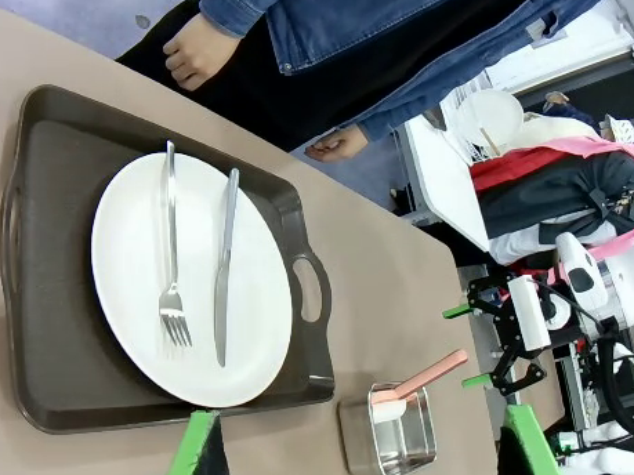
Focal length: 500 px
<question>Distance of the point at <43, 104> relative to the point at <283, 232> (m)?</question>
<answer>Approximately 0.348 m.</answer>
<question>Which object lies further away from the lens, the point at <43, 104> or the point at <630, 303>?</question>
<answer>The point at <630, 303>.</answer>
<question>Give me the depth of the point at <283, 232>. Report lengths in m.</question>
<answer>Approximately 0.648 m.</answer>
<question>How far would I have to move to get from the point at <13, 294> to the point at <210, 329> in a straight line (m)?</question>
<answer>Approximately 0.206 m.</answer>
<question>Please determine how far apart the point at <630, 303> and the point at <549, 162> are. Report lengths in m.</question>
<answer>Approximately 1.591 m.</answer>
